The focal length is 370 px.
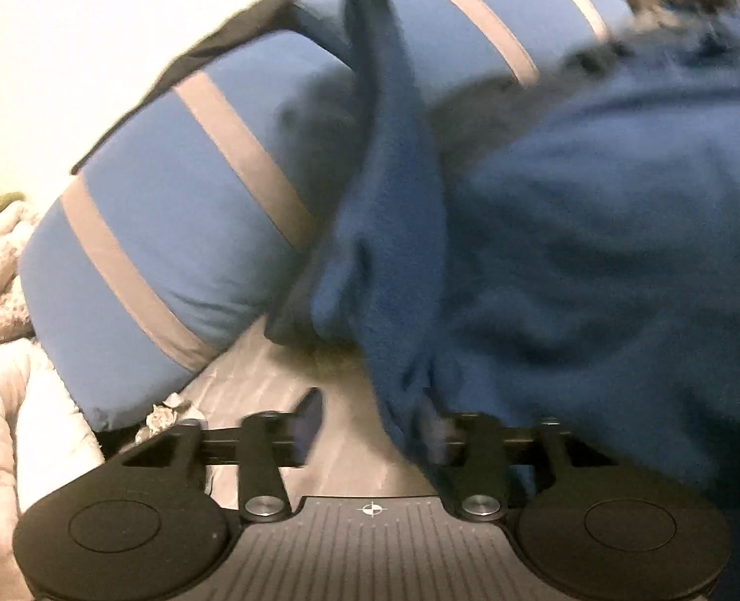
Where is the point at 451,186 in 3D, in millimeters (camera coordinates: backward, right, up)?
(-258, 60, 84)

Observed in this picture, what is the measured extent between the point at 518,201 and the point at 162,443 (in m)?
0.219

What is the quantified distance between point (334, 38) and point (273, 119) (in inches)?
5.85

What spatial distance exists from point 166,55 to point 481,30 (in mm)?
638

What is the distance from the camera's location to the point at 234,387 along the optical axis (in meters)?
0.362

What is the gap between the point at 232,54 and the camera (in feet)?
1.298

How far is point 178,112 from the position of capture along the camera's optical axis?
1.224 ft

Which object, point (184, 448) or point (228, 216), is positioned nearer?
point (184, 448)

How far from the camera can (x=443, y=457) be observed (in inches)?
3.31

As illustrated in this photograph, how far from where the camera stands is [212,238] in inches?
15.17

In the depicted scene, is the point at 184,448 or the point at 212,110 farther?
the point at 212,110

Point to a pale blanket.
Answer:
[11, 379]

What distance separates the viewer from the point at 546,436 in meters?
0.081

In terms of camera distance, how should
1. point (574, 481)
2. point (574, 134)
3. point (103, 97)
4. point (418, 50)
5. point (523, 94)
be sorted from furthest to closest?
point (103, 97) > point (418, 50) > point (523, 94) > point (574, 134) > point (574, 481)

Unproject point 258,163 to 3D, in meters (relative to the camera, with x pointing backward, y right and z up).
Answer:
(-0.386, -0.127, 0.158)

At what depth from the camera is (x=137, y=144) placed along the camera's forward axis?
0.365 metres

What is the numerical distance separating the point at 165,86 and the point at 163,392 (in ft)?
1.347

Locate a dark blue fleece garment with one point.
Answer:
[597, 261]

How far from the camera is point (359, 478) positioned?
0.596ft
